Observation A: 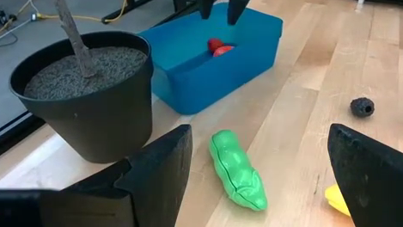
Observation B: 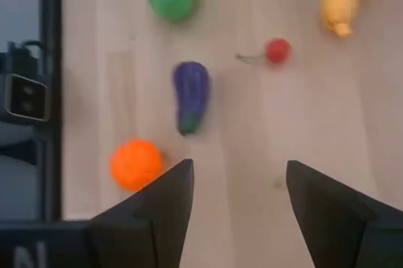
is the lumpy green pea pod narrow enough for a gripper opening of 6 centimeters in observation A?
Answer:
yes
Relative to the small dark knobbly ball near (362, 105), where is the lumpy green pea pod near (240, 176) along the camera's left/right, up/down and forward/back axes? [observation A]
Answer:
left: 13.8 centimeters, down: 5.5 centimeters, back: 8.0 centimeters
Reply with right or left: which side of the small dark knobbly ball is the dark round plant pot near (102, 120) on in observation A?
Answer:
left
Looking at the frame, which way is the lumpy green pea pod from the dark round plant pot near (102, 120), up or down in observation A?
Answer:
down
